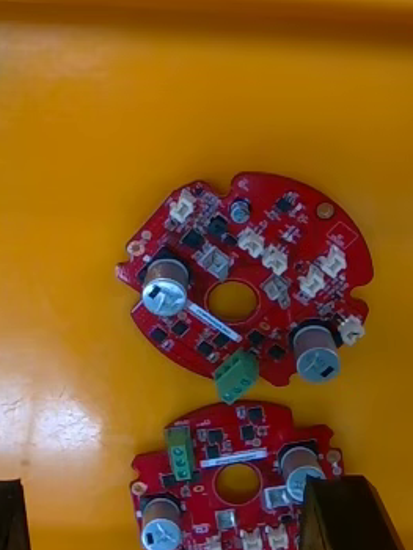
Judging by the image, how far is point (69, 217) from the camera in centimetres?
22.7

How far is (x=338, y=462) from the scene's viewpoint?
0.28 m

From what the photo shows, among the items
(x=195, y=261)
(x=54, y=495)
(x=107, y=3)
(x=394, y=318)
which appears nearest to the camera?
(x=107, y=3)

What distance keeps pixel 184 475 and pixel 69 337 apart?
0.07m

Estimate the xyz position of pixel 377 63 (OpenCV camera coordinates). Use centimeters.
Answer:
(6.0, -7.4, 21.4)

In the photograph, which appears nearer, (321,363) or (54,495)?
(321,363)

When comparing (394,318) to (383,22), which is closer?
(383,22)

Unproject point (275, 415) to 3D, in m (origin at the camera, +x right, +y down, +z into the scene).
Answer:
(0.029, 0.058, 0.268)

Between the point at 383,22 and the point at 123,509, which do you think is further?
the point at 123,509

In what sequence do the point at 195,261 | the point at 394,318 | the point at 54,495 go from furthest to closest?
the point at 54,495 → the point at 394,318 → the point at 195,261

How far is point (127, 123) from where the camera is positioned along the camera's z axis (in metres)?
0.21

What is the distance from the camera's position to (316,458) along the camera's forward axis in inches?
10.55

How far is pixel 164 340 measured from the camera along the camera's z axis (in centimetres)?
24.9

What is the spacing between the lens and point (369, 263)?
229mm

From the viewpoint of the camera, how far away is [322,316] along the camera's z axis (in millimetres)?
242

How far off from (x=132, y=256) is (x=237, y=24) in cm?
9.1

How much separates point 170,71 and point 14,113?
0.186 feet

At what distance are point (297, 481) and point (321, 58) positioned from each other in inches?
6.50

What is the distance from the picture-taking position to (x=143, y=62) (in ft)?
0.68

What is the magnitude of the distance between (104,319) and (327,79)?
12.4 cm

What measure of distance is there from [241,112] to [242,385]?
0.349ft

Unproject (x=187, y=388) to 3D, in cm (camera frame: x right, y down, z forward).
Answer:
(-0.8, 4.7, 26.3)

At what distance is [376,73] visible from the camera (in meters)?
0.21
